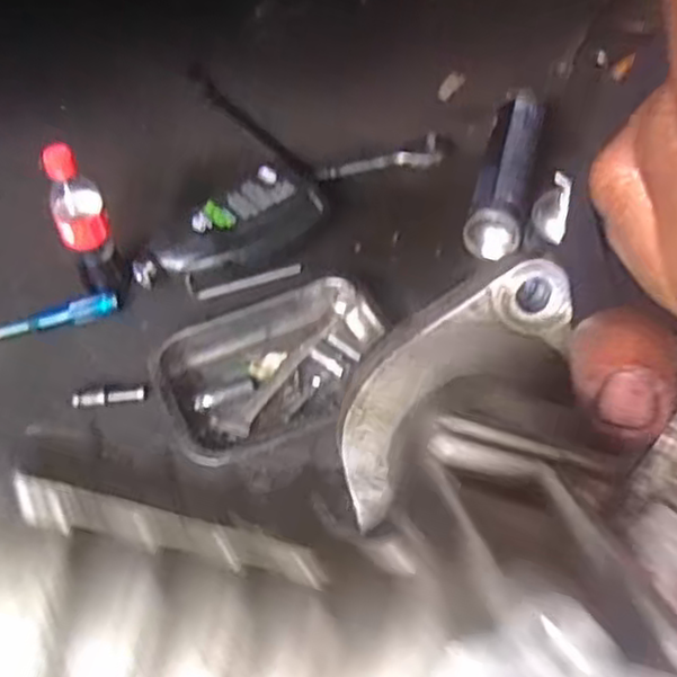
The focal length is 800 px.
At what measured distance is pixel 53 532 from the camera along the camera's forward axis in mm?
84

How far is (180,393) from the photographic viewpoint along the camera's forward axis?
0.86m

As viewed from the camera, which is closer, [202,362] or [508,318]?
[508,318]

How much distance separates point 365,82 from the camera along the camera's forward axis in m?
1.45

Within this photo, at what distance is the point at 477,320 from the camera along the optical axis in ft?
0.64

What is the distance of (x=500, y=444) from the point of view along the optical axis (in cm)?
13.1

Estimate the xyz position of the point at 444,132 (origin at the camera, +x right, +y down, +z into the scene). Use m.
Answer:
(0.146, -0.281, 1.165)

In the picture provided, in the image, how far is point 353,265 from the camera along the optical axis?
3.344ft

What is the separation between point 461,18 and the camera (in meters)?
1.44

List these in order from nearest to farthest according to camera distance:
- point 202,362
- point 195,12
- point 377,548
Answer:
1. point 377,548
2. point 202,362
3. point 195,12

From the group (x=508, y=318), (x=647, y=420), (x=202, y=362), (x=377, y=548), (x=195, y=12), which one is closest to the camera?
(x=377, y=548)

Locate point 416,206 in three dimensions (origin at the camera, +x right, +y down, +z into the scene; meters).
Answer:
(0.097, -0.161, 1.040)

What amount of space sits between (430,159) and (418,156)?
0.68 inches

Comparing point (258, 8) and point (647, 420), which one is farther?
point (258, 8)

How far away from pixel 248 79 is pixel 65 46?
30.3cm

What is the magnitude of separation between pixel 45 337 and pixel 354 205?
412 millimetres

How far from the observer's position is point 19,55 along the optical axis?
1372mm

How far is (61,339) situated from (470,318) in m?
0.81

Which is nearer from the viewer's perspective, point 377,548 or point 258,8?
point 377,548

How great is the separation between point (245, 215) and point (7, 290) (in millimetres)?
318

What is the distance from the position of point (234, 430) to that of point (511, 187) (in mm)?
436

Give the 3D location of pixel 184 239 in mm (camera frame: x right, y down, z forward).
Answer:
(-179, -110, 941)

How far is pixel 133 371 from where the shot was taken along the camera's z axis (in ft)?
3.00
